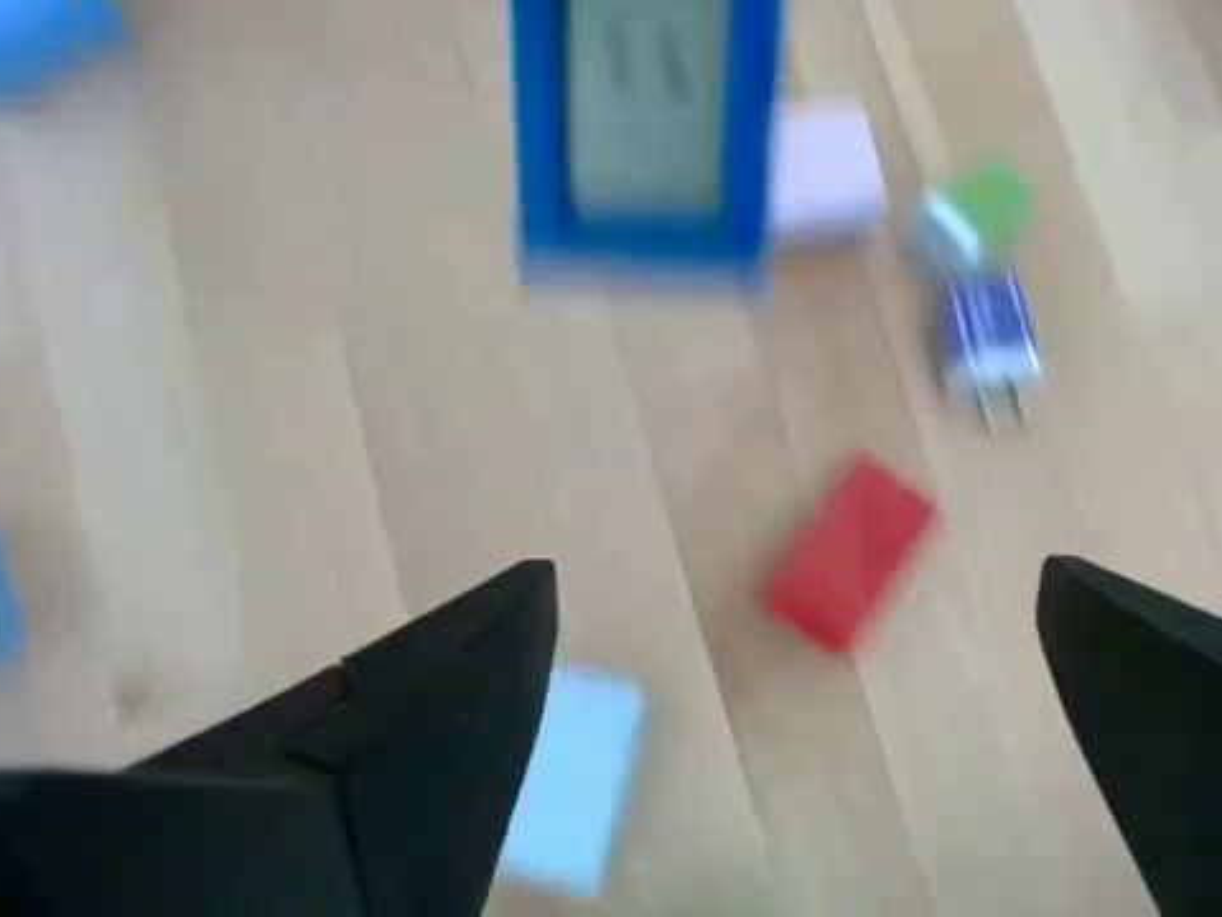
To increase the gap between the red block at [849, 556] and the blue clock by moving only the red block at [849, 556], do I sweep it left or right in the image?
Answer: Right
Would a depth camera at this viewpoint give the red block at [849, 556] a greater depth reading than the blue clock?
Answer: Yes
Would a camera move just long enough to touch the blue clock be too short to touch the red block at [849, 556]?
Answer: Yes
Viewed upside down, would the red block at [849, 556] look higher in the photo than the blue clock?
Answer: Yes
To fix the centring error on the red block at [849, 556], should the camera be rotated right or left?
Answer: Right
